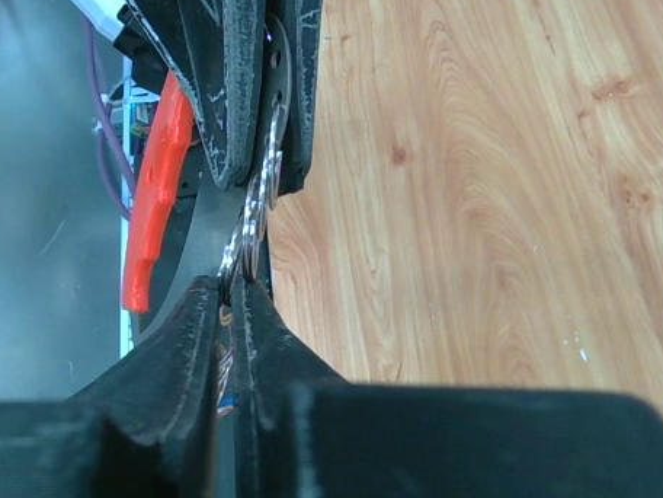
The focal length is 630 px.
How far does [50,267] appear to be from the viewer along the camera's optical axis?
53.5cm

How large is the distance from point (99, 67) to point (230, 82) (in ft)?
1.736

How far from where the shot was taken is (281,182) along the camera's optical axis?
149 millimetres

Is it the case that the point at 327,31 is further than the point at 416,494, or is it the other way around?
the point at 327,31

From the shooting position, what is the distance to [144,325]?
1.649 ft

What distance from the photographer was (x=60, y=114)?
58.9cm

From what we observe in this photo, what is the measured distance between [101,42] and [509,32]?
1.285 ft

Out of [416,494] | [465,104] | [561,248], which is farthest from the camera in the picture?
[465,104]

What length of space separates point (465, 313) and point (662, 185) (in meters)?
0.168

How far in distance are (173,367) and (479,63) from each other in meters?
0.509

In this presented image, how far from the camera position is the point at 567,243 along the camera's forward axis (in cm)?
48.8

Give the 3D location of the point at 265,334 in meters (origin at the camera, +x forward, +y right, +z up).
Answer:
(0.105, -0.011, -0.014)

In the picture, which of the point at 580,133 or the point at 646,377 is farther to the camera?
the point at 580,133

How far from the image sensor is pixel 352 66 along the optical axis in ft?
1.842

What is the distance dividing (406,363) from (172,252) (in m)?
0.208

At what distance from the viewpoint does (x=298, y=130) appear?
143mm

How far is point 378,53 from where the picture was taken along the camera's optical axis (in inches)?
22.12

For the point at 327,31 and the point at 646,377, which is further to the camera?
the point at 327,31

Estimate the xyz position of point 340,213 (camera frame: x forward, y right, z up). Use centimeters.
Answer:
(51.9, 0.6, 3.0)

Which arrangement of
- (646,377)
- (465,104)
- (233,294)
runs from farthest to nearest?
(465,104)
(646,377)
(233,294)

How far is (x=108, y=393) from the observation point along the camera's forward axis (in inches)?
3.06

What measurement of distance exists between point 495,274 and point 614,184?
0.362 feet

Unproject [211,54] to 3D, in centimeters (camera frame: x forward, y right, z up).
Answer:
(15.2, -3.0, 4.9)
